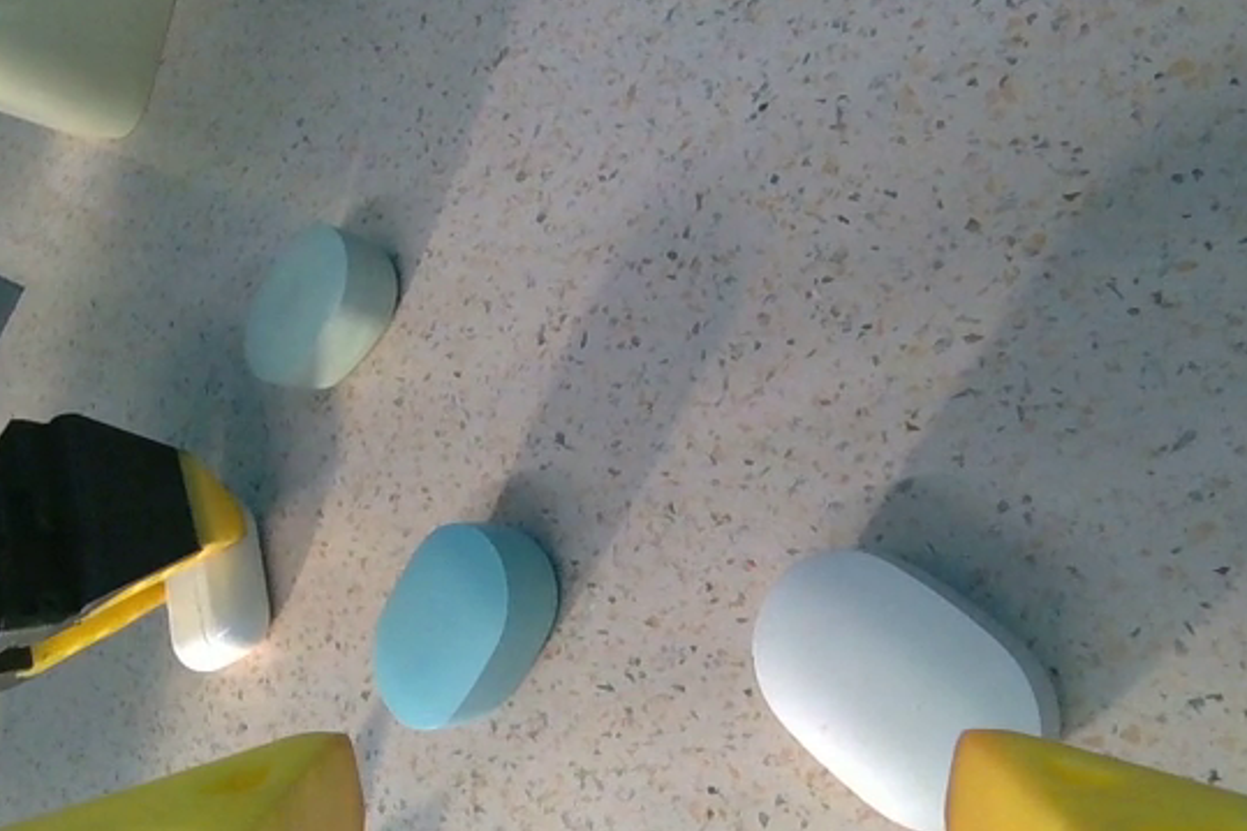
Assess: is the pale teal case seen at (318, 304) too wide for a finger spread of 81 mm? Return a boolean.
False
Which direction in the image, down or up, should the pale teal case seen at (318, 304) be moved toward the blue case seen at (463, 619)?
Down.
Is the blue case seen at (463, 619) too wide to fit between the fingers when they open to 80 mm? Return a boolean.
False
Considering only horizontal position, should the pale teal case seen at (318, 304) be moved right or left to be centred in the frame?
Right.
